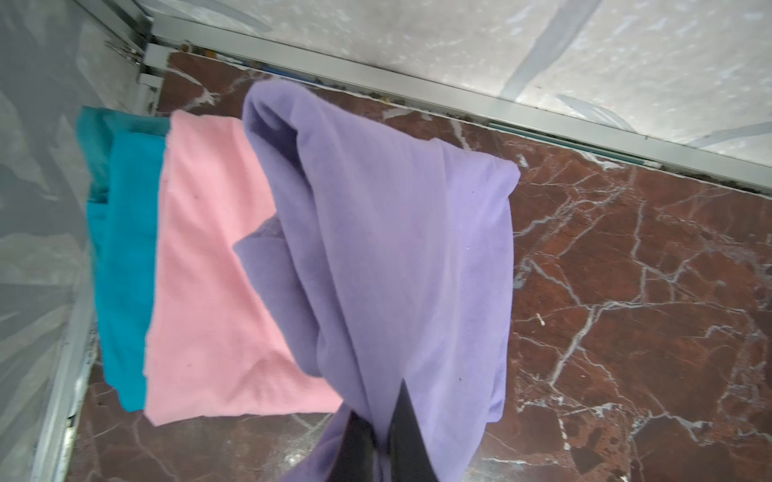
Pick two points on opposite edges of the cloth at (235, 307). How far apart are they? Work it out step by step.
Physical span ≈ 19.8 cm
Edges: (221, 117), (243, 413)
Span in pixels = √((243 − 221)² + (413 − 117)²) = 297 px
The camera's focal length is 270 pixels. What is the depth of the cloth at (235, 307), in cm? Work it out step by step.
Distance = focal length × physical span ÷ span in pixels = 270 × 19.8 ÷ 297 = 18.0 cm
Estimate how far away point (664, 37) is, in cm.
18.9
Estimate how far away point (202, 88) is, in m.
0.255
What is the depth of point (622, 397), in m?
0.256
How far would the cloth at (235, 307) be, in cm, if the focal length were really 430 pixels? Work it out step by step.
Distance = focal length × physical span ÷ span in pixels = 430 × 19.8 ÷ 297 = 28.7 cm
